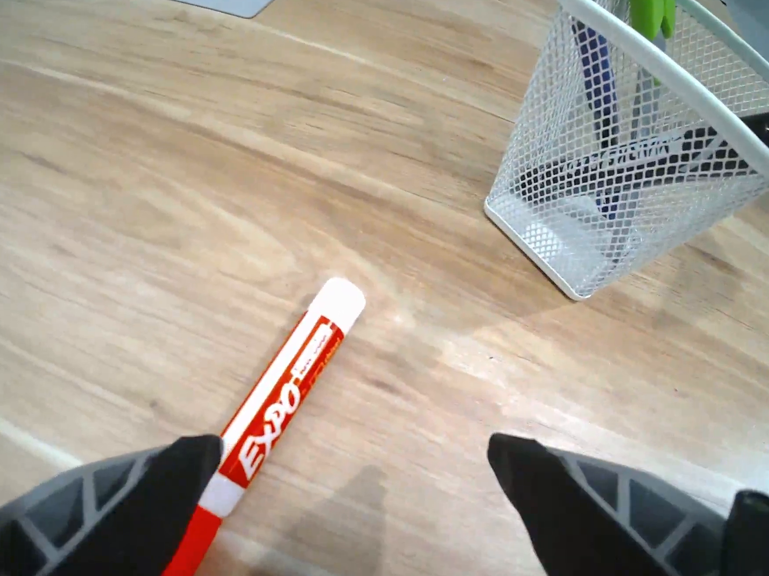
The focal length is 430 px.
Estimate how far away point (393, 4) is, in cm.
29.2
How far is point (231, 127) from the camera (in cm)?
21.1
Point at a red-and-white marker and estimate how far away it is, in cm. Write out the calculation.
Location: (285, 412)
Edge pixels: (229, 422), (271, 449)
Apparent size = √((271 - 229)² + (449 - 422)²) = 50 px
Actual size ≈ 1.6 cm
Distance = focal length × actual size / apparent size = 430 × 1.6 / 50 = 13.8 cm
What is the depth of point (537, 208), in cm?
18.6
